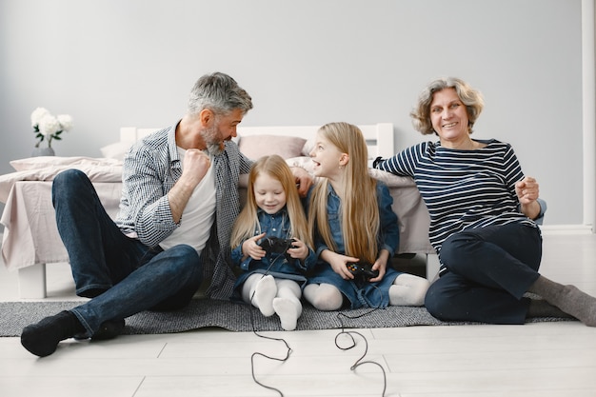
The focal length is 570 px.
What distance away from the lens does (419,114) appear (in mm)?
2062

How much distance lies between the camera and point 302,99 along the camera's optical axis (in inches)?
159

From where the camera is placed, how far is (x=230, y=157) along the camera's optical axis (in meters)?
2.03

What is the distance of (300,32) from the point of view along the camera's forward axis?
4012 mm

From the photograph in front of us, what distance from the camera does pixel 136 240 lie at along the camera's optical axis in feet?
6.05

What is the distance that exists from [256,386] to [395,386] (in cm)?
30

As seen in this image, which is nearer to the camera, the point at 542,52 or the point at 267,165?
the point at 267,165

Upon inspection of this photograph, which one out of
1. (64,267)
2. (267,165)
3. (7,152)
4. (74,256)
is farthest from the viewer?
(7,152)

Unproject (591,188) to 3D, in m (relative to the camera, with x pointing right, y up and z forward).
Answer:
(2.08, 0.07, 4.08)

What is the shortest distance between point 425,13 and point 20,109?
2.88 m

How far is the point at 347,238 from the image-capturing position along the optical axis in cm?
196

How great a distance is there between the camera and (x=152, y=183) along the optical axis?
72.7 inches

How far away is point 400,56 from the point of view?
4.03m

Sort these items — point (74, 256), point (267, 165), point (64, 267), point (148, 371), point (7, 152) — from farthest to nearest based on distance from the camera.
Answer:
point (7, 152), point (64, 267), point (267, 165), point (74, 256), point (148, 371)

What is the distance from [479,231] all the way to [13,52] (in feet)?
11.3

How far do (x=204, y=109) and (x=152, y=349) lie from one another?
797 millimetres

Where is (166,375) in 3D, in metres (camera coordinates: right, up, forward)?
(-0.30, -0.40, 1.30)

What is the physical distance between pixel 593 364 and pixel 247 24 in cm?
327

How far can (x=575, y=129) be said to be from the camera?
409 centimetres

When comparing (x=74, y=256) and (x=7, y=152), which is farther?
(x=7, y=152)

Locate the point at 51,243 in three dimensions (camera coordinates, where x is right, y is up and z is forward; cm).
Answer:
(-91, -17, 213)

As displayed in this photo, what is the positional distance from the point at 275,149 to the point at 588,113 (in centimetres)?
229

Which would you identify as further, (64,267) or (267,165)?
(64,267)
